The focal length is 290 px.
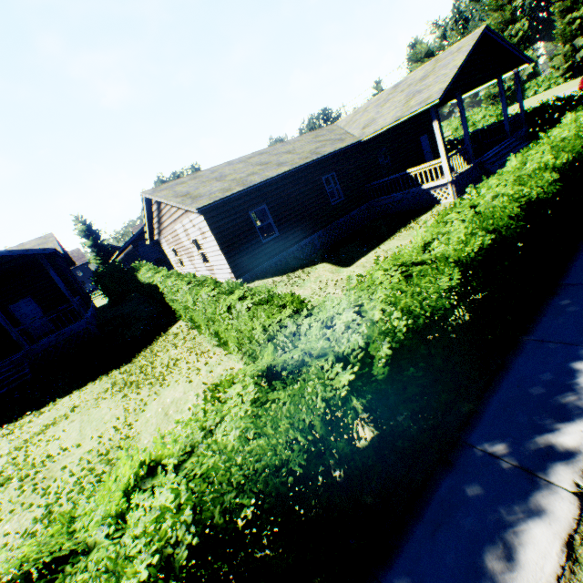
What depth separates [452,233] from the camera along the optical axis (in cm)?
480

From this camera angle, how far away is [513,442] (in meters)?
3.38

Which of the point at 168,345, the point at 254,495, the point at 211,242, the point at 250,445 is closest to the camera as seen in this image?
the point at 254,495

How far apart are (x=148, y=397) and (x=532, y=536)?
8424mm

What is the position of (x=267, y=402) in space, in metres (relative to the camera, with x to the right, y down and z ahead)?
(-0.25, 1.15, 3.04)

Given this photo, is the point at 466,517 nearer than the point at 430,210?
Yes

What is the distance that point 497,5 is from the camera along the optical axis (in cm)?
6688

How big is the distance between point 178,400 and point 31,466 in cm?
317

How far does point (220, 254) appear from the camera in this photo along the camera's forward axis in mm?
13125

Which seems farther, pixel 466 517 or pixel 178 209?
pixel 178 209

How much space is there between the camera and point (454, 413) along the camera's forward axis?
4.04m

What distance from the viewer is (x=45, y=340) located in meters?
13.2

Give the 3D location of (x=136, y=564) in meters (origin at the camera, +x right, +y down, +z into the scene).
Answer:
(-1.06, 1.87, 2.00)

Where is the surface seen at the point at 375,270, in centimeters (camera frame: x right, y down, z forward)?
(131, -33, 453)

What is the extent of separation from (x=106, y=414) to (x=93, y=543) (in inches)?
273

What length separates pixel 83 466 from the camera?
241 inches

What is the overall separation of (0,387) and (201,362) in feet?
34.4

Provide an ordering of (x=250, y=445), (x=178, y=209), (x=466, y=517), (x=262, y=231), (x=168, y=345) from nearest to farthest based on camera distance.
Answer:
1. (x=250, y=445)
2. (x=466, y=517)
3. (x=168, y=345)
4. (x=178, y=209)
5. (x=262, y=231)

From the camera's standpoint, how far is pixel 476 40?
1358cm

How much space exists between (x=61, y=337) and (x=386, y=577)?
632 inches

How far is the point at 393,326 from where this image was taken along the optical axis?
3.53 metres

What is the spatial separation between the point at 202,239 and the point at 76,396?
7.86 metres

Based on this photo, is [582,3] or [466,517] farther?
[582,3]
